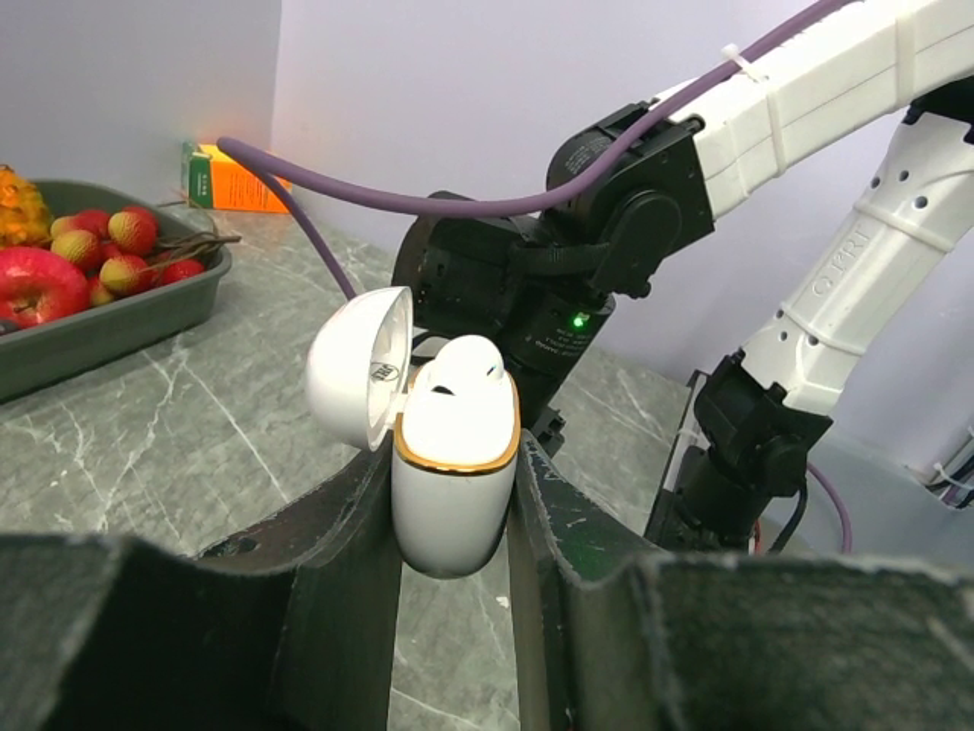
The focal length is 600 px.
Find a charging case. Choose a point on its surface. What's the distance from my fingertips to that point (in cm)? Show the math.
Where the fingertips would meet: at (461, 440), depth ≈ 14.9 cm
Charging case: at (451, 414), depth ≈ 11.3 cm
Ahead = object depth − fingertip depth = 11.3 − 14.9 = -3.6 cm
Right of the fingertips ≈ 0.0 cm
Down from the fingertips ≈ -0.9 cm
Distance = √(ahead² + right² + down²) = √((-3.6)² + 0.0² + (-0.9)²) = 3.7 cm
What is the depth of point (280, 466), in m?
0.450
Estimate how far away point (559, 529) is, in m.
0.085
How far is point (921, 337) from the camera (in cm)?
64.8
